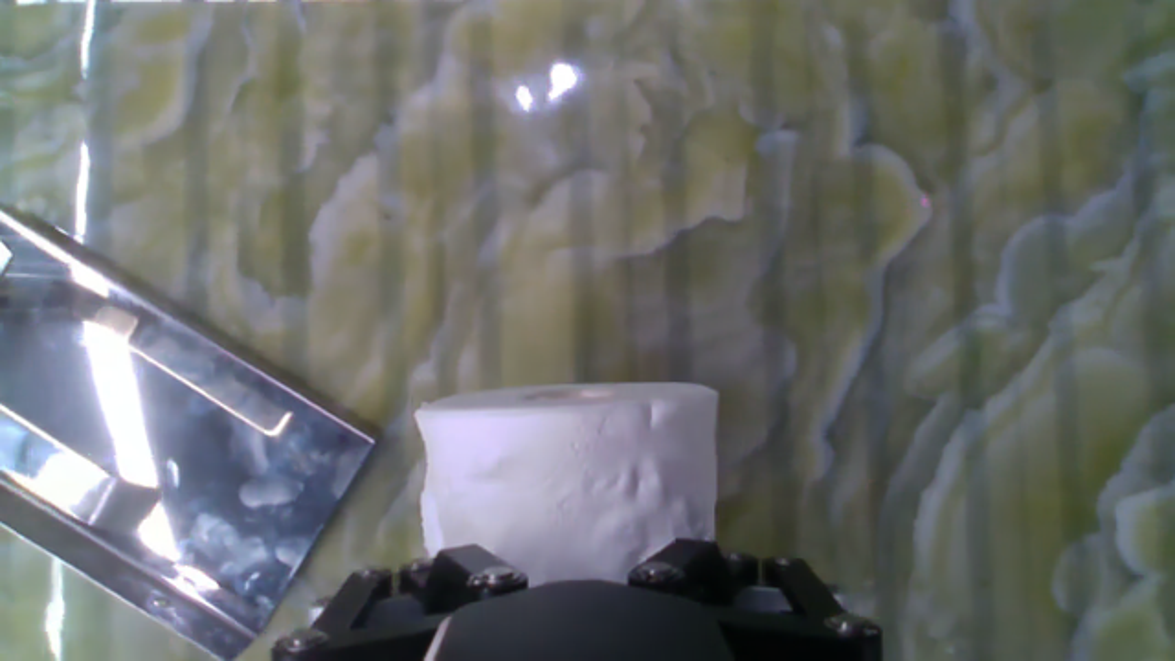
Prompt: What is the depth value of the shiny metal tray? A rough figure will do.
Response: approximately 33 cm

